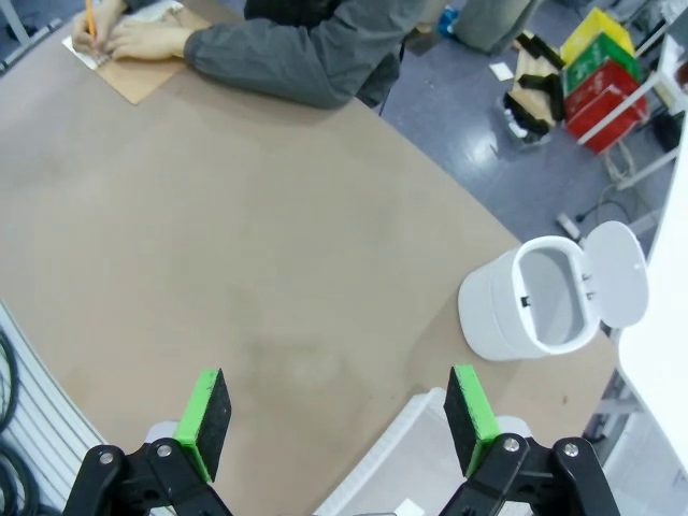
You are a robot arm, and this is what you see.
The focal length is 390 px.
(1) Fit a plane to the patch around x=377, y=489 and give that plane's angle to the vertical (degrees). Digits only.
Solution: 88
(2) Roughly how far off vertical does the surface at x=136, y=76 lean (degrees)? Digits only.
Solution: 90
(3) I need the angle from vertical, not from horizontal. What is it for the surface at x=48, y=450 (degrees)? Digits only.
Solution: 87
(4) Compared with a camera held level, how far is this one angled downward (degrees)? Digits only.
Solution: 71
